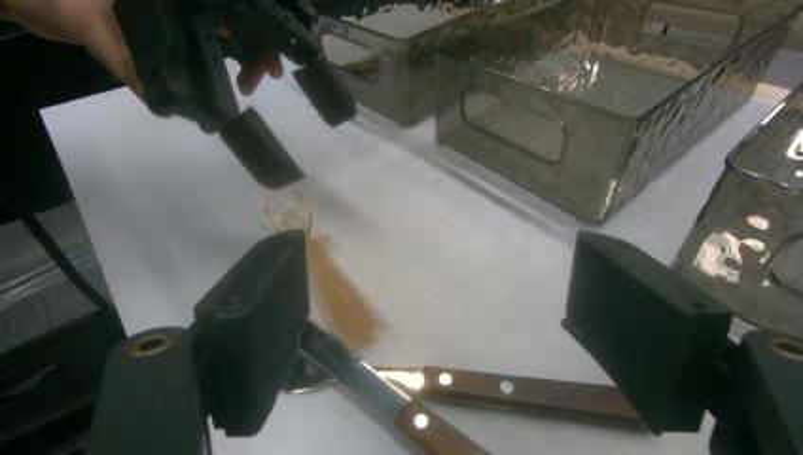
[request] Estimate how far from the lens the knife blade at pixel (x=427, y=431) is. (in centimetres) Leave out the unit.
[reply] 17
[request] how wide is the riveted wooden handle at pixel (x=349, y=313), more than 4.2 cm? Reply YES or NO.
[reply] NO.
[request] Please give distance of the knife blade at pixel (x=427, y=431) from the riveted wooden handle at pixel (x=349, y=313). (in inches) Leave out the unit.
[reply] 3
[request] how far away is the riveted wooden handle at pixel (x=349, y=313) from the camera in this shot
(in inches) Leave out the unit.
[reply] 8
